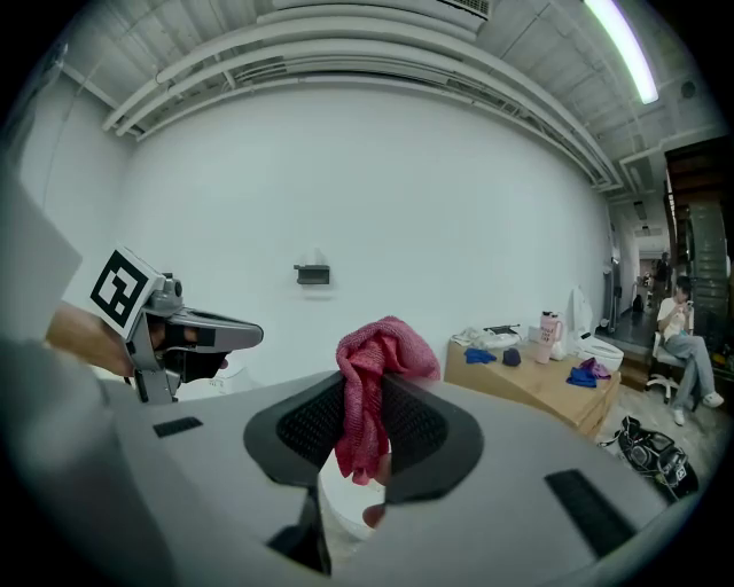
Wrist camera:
* **depth reading for pixel (477, 357) (centimetres):** 74.2
* **depth reading for pixel (315, 412) (centimetres):** 7.4
* **depth reading for the pink cloth at (388, 345) (centimetres):** 9.6
